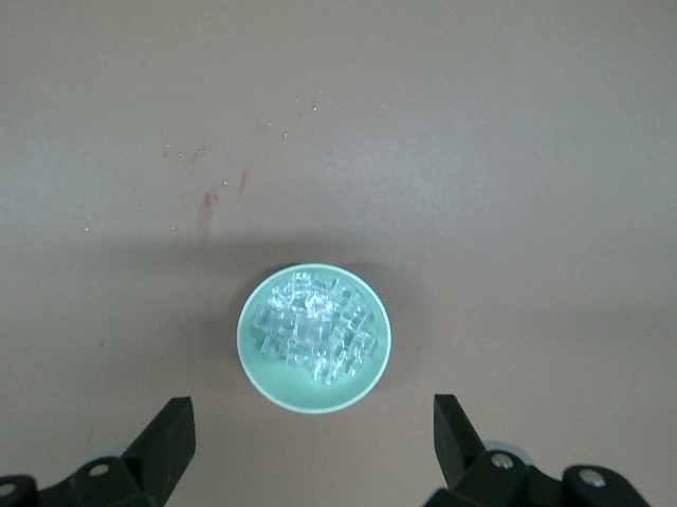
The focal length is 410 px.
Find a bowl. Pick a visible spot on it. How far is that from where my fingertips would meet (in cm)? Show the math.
Where the fingertips would meet: pixel (313, 404), depth ~ 16.4 cm
Bowl: pixel (290, 386), depth ~ 38.8 cm
Ahead = object depth - fingertip depth = 38.8 - 16.4 = 22.4 cm
Right of the fingertips ~ -3.7 cm
Down from the fingertips ~ 6.5 cm
Straight-line distance = sqrt(ahead**2 + right**2 + down**2) = sqrt(22.4**2 + (-3.7)**2 + 6.5**2) = 23.6 cm
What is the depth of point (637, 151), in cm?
39.1
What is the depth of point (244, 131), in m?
0.39
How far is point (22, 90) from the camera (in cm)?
38.2
